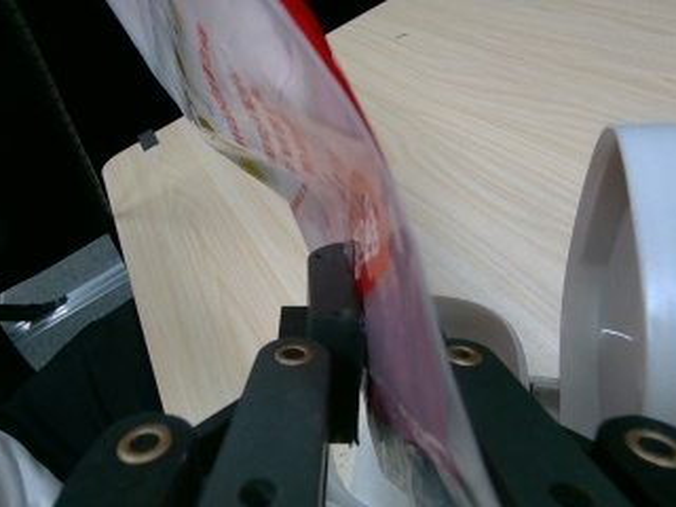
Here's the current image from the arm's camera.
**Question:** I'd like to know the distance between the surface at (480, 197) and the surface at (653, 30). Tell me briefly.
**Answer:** Best guess: 0.231 m.

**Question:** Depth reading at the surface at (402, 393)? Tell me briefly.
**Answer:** Estimated at 0.074 m.

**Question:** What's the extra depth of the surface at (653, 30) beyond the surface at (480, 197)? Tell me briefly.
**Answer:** Around 0.069 m deeper.

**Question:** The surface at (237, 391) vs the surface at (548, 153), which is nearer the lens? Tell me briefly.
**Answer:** Looks like the surface at (237, 391).

